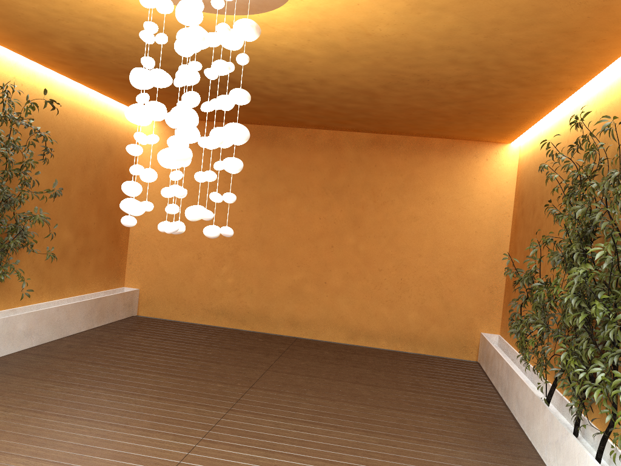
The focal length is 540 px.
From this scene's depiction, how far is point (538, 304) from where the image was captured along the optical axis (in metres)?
3.65

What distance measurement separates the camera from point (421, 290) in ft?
24.5

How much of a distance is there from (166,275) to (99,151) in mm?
2059

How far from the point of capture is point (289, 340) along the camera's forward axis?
7.44 m

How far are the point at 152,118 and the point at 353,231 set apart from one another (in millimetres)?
5020

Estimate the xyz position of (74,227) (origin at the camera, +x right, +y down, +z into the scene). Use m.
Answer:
(-2.96, -0.06, 6.74)

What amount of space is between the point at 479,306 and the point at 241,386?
3.73 meters

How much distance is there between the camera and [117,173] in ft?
25.0

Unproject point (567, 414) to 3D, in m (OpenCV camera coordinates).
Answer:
(2.08, 1.47, 4.34)

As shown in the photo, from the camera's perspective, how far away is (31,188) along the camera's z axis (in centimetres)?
588

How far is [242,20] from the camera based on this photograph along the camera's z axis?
9.86ft

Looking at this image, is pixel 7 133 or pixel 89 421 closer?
pixel 89 421

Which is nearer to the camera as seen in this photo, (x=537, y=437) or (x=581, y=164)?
(x=537, y=437)

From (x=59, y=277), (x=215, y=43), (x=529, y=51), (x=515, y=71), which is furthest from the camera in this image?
(x=59, y=277)

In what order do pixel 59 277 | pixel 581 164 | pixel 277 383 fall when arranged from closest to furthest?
1. pixel 581 164
2. pixel 277 383
3. pixel 59 277

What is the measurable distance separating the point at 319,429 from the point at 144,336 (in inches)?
131

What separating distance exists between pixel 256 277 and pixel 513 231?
11.9 feet

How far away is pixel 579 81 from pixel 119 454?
442cm

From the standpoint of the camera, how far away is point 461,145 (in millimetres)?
7404

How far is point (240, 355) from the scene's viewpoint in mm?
6306

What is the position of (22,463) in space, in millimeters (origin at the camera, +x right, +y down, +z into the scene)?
(-1728, 1386, 3229)

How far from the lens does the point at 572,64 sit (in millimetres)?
3996
